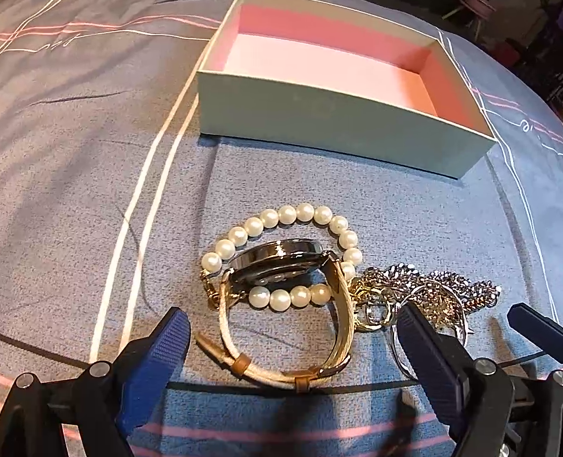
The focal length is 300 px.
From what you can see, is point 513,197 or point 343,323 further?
point 513,197

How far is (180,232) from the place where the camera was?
0.15 m

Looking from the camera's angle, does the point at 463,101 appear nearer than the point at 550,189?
Yes

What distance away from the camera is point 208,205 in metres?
0.16

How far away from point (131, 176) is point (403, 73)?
269 mm

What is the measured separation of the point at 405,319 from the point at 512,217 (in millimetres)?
187

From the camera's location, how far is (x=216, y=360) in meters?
0.12

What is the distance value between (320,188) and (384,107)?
61 mm

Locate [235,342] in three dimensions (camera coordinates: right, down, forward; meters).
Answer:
(-0.020, 0.049, 0.122)

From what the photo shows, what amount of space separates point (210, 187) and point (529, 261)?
24.6 cm

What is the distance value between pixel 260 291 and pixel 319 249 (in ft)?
0.11

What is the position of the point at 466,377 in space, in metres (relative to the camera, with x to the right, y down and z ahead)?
(0.051, 0.042, 0.064)

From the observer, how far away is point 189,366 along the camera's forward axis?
113mm

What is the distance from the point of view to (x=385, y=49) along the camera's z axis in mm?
250

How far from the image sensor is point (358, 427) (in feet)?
0.35

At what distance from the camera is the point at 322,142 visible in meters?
0.18

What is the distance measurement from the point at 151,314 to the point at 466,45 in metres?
0.57

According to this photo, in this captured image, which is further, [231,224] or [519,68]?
[519,68]

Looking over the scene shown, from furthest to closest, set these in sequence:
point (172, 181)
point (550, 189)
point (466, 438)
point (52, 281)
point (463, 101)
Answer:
point (550, 189) > point (463, 101) > point (172, 181) > point (52, 281) > point (466, 438)

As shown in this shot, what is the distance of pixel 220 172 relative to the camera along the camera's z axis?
16.7 cm

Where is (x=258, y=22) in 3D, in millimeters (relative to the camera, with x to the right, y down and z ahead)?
(-24, -195, 235)

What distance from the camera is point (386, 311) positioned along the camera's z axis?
0.461 feet

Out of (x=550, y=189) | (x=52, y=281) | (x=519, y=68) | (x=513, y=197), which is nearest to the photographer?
(x=52, y=281)
